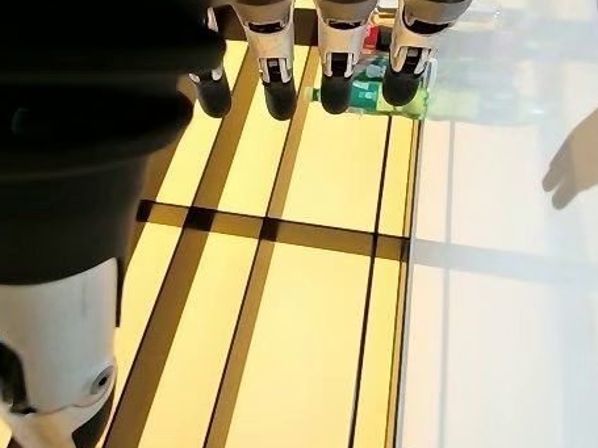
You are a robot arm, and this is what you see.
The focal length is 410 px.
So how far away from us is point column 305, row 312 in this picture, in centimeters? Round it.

71

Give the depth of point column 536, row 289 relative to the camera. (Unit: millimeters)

199

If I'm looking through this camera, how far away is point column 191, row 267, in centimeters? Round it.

75

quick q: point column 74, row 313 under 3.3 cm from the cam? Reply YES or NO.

NO.

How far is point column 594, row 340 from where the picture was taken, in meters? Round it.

0.15

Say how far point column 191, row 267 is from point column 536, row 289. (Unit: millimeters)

637

